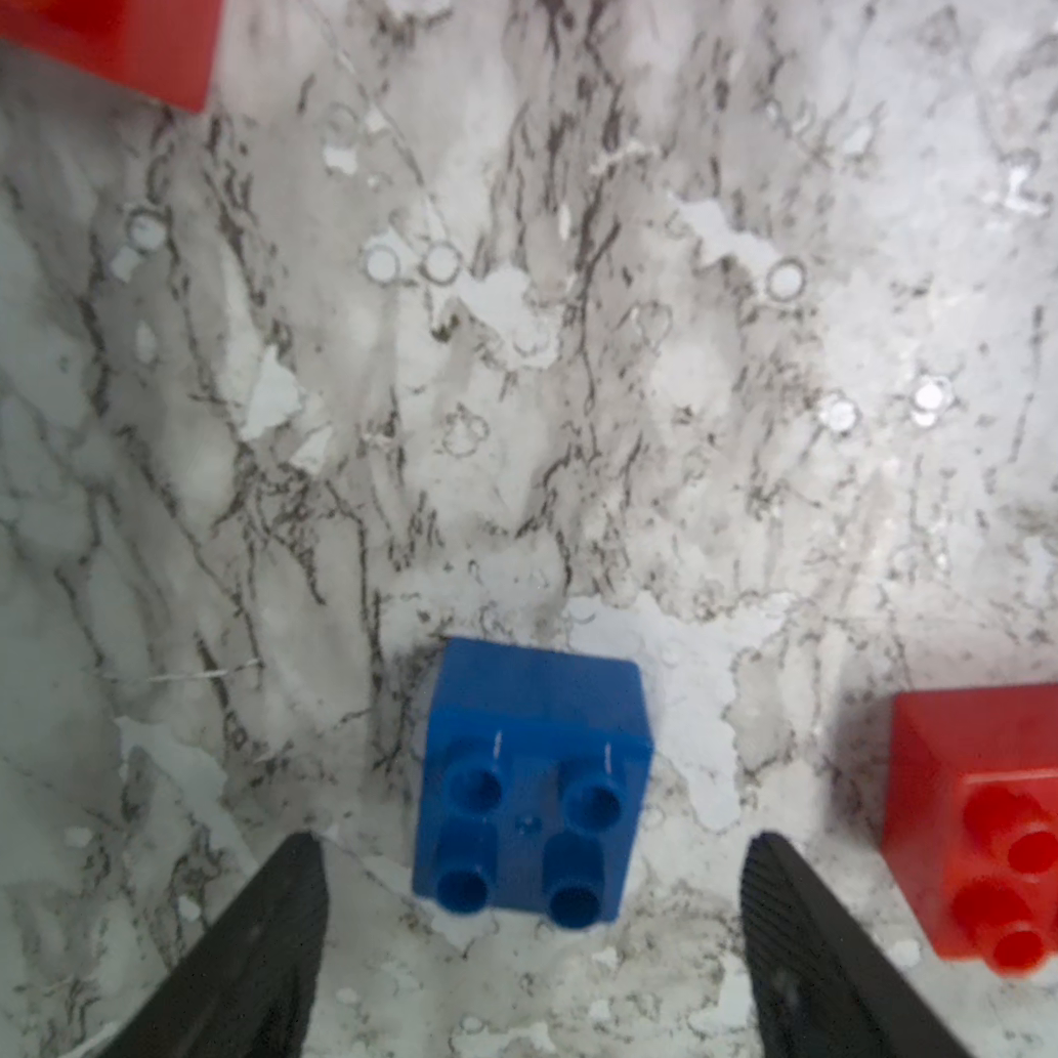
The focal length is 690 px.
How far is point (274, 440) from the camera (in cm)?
9.6
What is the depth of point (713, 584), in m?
0.103
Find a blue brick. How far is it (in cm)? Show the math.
Location: (536, 749)
Endpoints: (424, 770), (642, 801)
Size in pixels = √((642 − 424)² + (801 − 770)²) = 220 px
Physical size ≈ 2.9 cm
Depth = focal length × physical size / size in pixels = 690 × 2.9 / 220 = 9.1 cm
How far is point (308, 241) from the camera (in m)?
0.089
